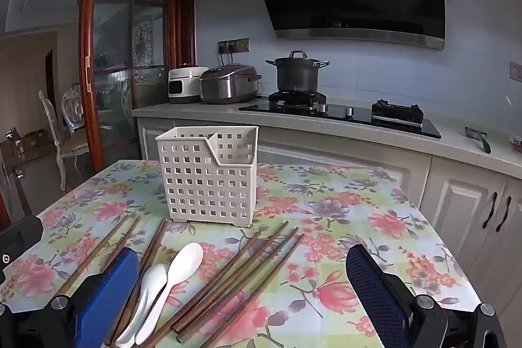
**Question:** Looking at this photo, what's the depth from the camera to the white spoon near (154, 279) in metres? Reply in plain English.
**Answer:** Estimated at 0.277 meters.

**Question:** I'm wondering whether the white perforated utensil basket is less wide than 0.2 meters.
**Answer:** yes

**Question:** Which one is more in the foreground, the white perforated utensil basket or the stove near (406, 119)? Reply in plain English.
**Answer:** The closer one is the white perforated utensil basket.

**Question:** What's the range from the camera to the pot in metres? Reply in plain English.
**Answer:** The camera is 1.005 meters from the pot.

